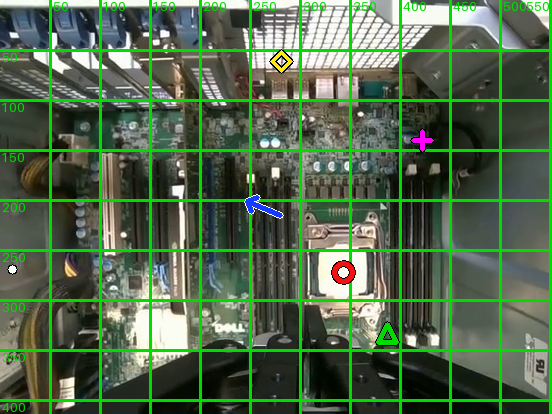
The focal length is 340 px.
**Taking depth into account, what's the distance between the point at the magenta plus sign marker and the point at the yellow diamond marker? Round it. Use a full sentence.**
The distance from the point at the magenta plus sign marker to the point at the yellow diamond marker is 14 centimetres.

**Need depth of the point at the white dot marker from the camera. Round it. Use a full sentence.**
The point at the white dot marker appears at a camera distance of 23 centimetres.

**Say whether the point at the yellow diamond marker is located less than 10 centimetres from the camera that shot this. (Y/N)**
N

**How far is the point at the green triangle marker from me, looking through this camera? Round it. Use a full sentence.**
Relative to the camera, the point at the green triangle marker sits at a depth of 30 centimetres.

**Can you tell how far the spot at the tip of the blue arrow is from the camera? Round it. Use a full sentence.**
In this image, the depth of the spot at the tip of the blue arrow is roughly 30 centimetres.

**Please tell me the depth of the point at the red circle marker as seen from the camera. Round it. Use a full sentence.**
The camera sees the point at the red circle marker at a depth of 30 centimetres.

